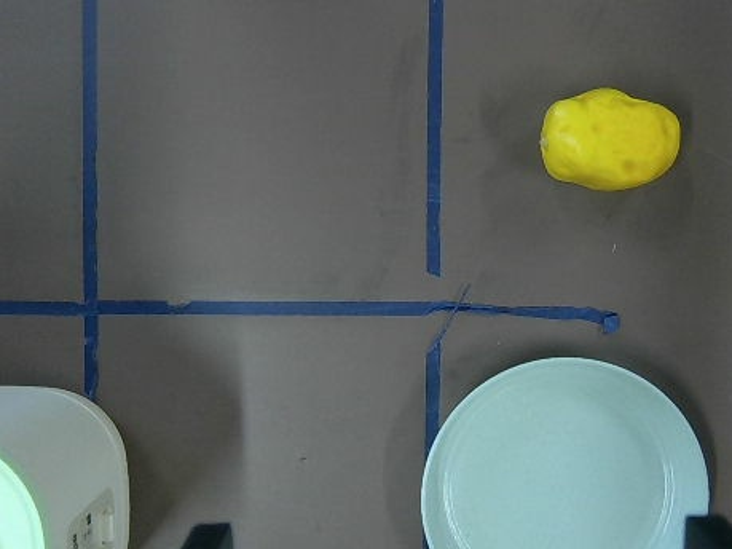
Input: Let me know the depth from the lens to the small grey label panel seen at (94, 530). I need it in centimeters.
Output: 46.5 cm
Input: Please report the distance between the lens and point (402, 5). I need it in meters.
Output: 0.518 m
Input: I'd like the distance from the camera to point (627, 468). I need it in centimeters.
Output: 52.5 cm
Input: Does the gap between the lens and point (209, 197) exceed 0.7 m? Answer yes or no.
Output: no
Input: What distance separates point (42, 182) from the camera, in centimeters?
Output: 53.9 cm
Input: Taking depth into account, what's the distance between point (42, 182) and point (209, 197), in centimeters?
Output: 12.0 cm
